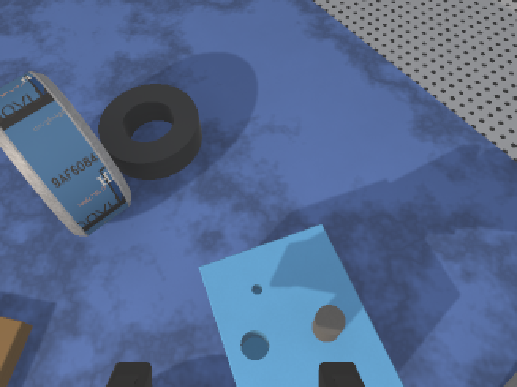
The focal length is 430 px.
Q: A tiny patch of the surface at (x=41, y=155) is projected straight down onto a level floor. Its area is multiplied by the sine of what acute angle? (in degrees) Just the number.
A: 54
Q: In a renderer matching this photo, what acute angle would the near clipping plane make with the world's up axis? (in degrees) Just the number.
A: 61
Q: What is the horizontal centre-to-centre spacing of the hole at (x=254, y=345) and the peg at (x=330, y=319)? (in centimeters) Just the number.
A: 2.9
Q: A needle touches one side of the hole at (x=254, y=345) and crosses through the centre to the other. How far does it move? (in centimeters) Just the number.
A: 1.1
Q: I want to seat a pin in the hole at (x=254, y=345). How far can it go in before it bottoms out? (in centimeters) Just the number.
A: 1.3
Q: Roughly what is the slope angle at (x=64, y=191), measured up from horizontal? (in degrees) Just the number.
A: 61
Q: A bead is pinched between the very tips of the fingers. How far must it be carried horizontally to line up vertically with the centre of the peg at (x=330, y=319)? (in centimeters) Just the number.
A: 4.1
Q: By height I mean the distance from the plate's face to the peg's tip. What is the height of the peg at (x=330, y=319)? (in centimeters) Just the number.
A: 1.4
